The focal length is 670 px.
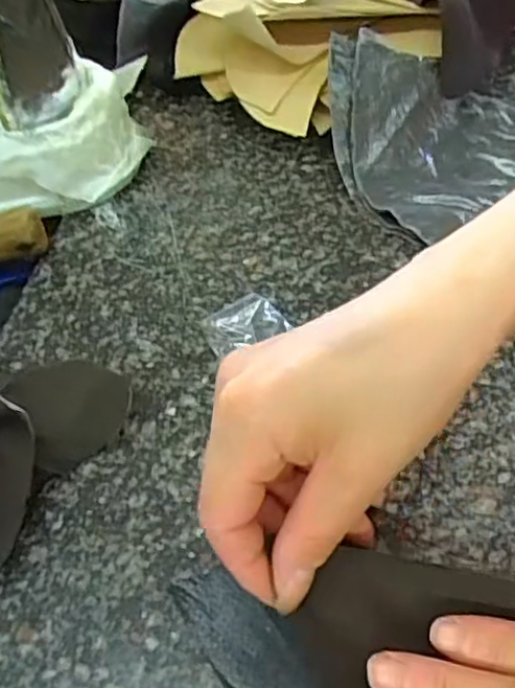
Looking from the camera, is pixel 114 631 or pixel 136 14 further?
pixel 136 14

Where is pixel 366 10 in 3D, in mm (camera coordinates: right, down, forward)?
(63, -191, 391)

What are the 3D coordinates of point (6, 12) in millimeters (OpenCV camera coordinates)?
(-130, -172, 357)

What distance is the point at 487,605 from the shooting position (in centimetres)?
22.7

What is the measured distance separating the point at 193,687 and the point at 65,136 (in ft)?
0.91

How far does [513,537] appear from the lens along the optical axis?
0.25 meters

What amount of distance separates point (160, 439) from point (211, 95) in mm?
240

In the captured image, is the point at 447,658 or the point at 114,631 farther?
the point at 114,631

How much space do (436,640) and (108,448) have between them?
154 millimetres

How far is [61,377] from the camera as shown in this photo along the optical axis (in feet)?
0.95

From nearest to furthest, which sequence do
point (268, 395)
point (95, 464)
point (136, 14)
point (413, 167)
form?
1. point (268, 395)
2. point (95, 464)
3. point (413, 167)
4. point (136, 14)

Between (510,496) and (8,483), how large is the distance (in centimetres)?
20.0

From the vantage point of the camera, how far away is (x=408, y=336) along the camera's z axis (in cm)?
21.2

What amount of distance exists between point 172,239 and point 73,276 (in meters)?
0.06

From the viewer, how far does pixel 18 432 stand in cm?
27.4

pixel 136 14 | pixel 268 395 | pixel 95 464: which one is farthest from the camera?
pixel 136 14

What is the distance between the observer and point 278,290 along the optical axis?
33.9 centimetres

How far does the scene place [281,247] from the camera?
13.96 inches

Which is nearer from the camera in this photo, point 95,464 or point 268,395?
point 268,395

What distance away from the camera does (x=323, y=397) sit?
20.6 cm

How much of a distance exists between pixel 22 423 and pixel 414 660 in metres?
0.17

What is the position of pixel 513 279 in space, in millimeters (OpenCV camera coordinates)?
(85, -21, 221)

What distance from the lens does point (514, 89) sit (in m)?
0.41
